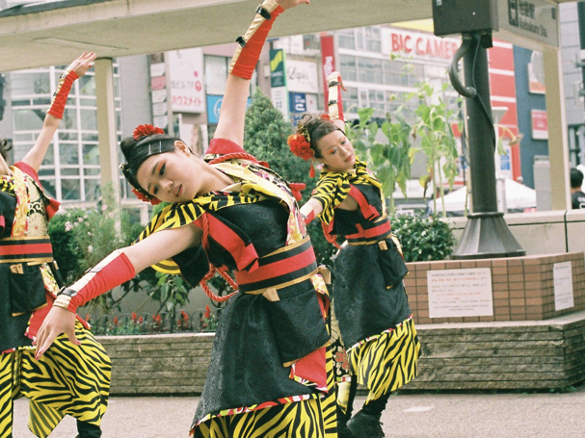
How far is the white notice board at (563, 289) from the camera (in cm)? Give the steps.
Opposite edges: (561, 262), (564, 309)
Actual span ≈ 36.0 cm
Span in pixels = √((564 - 561)² + (309 - 262)²) = 47 px
Focal length ≈ 1220 px
Distance from the camera = focal length × actual span / span in pixels = 1220 × 36.0 / 47 = 934.5 cm
